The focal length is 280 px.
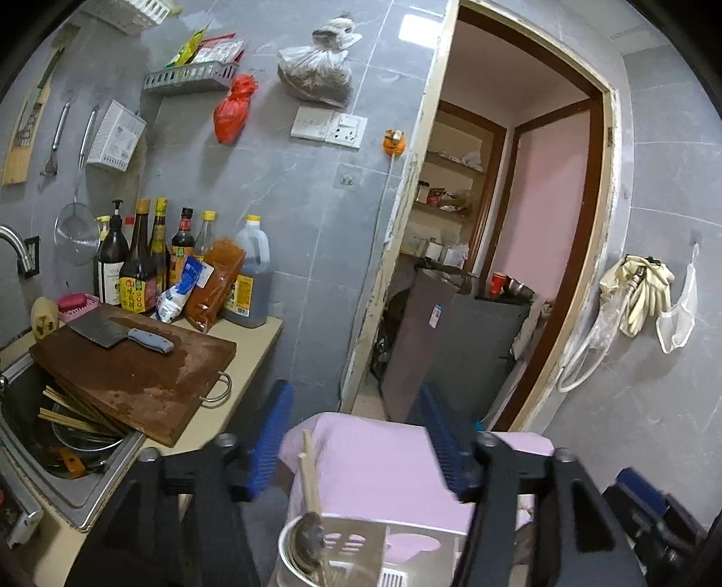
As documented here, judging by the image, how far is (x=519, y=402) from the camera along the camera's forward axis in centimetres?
94.3

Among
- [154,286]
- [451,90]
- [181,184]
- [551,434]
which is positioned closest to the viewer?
[154,286]

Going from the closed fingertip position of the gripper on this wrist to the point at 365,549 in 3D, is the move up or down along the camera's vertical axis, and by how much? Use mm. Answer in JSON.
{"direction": "down", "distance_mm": 151}

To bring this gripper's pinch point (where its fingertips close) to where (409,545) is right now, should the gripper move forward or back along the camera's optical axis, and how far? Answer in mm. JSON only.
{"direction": "forward", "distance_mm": 102}

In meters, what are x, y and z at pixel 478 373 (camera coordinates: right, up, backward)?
(0.583, -0.283, -1.229)

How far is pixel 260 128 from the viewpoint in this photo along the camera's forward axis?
0.54 m

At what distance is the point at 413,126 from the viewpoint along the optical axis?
1.827 feet

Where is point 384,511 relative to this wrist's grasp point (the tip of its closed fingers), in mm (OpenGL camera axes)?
(33, -201, -142)

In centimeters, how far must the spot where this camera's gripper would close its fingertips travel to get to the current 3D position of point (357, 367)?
65.4

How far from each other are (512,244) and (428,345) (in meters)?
0.90

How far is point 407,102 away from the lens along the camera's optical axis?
53.2 centimetres

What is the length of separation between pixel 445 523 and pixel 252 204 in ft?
2.40

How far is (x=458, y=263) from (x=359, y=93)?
1527mm

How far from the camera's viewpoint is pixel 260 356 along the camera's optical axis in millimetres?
519

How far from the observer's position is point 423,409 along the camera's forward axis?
10.1 centimetres

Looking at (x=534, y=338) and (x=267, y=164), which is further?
(x=534, y=338)

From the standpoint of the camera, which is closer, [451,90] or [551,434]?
[551,434]

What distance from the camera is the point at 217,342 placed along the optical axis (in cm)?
46.7

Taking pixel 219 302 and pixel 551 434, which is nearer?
pixel 219 302

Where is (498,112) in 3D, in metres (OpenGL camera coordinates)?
(1.068, 1.524, -1.479)

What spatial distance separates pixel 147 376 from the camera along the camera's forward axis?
0.32m

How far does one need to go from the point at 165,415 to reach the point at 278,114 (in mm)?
667

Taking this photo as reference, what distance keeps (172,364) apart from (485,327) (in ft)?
3.80

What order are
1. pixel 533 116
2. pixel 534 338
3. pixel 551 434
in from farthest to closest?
pixel 533 116 > pixel 534 338 > pixel 551 434

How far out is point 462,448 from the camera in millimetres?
70

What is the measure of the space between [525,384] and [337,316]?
799 mm

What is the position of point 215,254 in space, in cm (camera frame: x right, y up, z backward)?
(-31.6, 13.4, -55.7)
